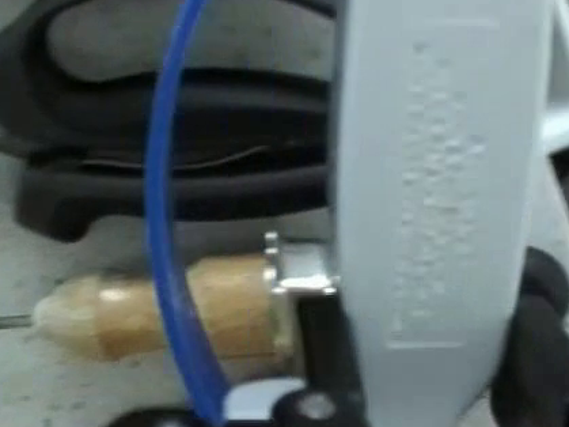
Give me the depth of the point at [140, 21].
approx. 0.254 meters
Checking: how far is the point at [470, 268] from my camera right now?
approx. 0.160 meters
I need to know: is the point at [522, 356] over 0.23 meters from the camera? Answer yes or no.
no
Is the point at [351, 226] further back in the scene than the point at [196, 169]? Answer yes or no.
no
